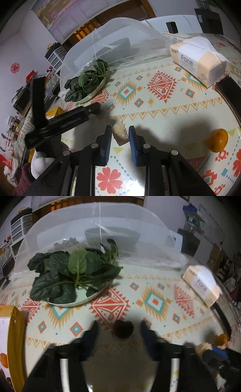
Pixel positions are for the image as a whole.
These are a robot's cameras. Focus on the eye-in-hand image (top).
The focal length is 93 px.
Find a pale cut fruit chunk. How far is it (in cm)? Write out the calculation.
Position in the image: (119, 133)
Endpoints: (115, 123), (124, 144)
Size in pixels = sqrt((124 - 115)^2 + (144 - 123)^2) = 23 px
Physical size ≈ 2.9 cm
Depth = focal length * physical size / size in pixels = 93 * 2.9 / 23 = 11.7 cm
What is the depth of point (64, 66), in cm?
47.0
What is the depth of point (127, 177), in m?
0.113
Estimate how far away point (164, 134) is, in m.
0.130
